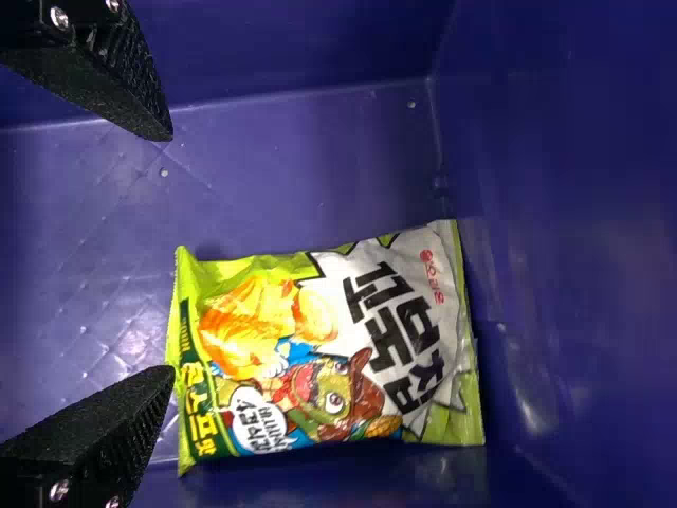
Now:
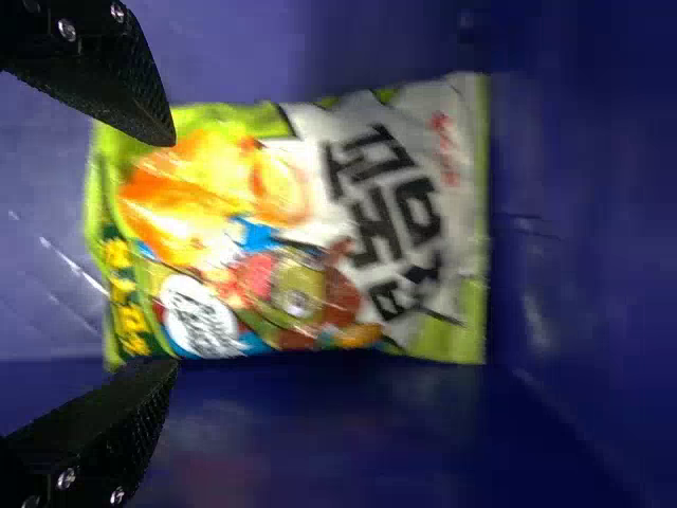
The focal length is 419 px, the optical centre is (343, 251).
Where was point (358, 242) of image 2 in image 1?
[376, 351]
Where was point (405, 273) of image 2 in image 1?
[416, 373]
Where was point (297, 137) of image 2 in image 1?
[325, 276]
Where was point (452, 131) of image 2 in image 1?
[436, 263]
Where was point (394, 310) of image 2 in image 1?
[411, 404]
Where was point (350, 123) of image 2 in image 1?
[362, 262]
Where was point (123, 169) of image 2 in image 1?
[199, 308]
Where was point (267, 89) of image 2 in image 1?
[297, 241]
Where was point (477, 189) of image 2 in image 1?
[460, 303]
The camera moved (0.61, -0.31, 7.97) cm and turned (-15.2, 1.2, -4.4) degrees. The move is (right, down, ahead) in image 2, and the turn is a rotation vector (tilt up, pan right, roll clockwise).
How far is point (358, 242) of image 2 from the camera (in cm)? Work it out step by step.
Match in image 1: (376, 351)
Lens distortion: small
Corrected for the turn = (376, 351) rotated by (15.2, -1.2, 4.4) degrees = (363, 240)
Disparity in x = 363 − 358 = 5 px, too small to triangulate
Depth by eye ≈ 21.9 cm
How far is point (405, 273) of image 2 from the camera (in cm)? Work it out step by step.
Match in image 1: (416, 373)
Lens distortion: small
Corrected for the turn = (416, 373) rotated by (15.2, -1.2, 4.4) degrees = (399, 263)
Disparity in y = 263 − 273 = -10 px
Pixels from centre = 263 − 251 = 12 px
Depth = (focal length × move down − pixels from centre × move ahead) / disparity = (419 × (-0.31) − 12 × 7.97) / (-10) = (-129.89 − 95.64) / (-10) = -225.53 / (-10) = 22.6 cm
